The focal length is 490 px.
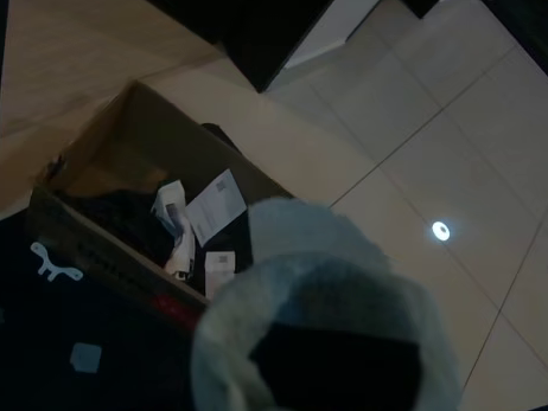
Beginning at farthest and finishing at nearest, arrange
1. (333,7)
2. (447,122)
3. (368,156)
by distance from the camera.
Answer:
(447,122) > (368,156) > (333,7)

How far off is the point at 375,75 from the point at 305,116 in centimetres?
39.3

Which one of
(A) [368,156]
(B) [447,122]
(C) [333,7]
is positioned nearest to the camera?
(C) [333,7]

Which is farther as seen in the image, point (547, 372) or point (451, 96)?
point (451, 96)

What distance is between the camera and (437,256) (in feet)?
3.92

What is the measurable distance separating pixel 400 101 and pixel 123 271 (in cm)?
107.7

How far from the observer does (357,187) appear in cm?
116.6

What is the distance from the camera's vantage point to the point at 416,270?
1.13m

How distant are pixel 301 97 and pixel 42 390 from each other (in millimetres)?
892

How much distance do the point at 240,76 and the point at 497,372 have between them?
3.040 ft

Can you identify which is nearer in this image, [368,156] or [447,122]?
[368,156]

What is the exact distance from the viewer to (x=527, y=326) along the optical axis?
1251 millimetres

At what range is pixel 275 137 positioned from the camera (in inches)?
43.45

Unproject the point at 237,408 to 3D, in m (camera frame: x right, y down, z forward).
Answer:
(-0.009, 0.051, 0.115)

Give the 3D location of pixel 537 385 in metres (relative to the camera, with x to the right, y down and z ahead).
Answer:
(0.646, 0.442, 1.157)

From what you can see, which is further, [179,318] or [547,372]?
[547,372]

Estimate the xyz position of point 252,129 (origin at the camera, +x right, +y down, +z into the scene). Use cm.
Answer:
(-5.2, -16.9, 107.7)

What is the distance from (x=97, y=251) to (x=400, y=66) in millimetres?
1238

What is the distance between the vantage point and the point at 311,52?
3.876 ft

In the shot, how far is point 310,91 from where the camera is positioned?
4.114 feet

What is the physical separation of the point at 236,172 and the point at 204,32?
47.6 centimetres

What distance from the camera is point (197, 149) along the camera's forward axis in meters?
0.81

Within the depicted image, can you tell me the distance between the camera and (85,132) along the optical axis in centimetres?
65.9
